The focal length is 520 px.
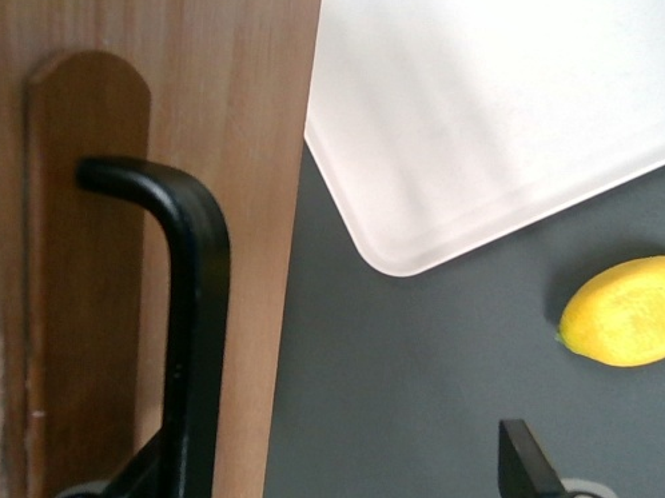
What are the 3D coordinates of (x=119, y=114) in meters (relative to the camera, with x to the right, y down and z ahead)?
(-0.050, -0.032, 0.125)

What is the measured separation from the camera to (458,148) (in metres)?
0.333

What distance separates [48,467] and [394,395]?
291 mm

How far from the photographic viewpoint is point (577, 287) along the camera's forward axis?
12.53 inches

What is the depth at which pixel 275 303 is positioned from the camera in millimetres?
201

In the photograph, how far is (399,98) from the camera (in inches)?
13.56

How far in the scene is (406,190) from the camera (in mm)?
353

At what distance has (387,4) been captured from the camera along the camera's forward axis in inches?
13.29

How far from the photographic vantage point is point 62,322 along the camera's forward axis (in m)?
0.122

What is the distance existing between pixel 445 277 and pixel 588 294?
0.317 feet

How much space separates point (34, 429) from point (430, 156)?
0.912 ft

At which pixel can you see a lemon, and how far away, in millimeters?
(636,311), 272 millimeters

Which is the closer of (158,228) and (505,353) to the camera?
(158,228)

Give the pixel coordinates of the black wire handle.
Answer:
(195,306)

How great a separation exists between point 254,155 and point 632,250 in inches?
9.73

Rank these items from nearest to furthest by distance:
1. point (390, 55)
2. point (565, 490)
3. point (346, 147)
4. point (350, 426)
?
point (565, 490) < point (390, 55) < point (346, 147) < point (350, 426)

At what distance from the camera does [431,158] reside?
13.45 inches

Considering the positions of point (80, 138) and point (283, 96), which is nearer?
point (80, 138)

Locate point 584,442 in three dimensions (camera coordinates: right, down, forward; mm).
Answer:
(170, 131, 333)
